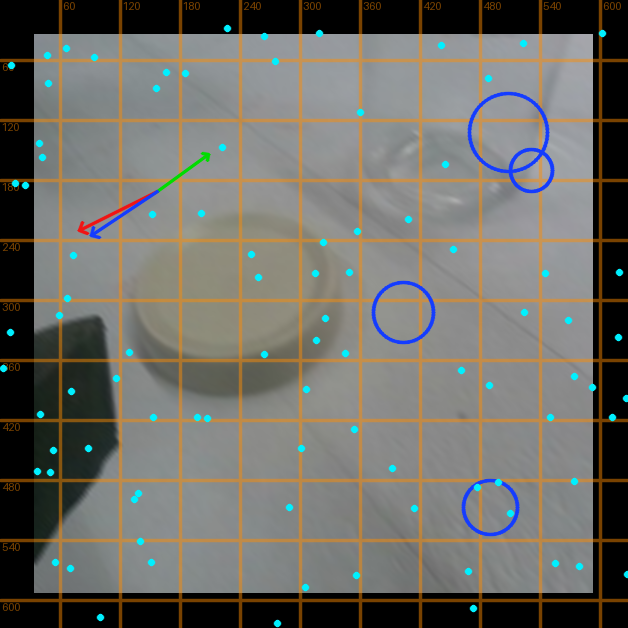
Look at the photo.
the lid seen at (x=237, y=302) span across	0.08 m
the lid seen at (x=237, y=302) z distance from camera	0.20 m
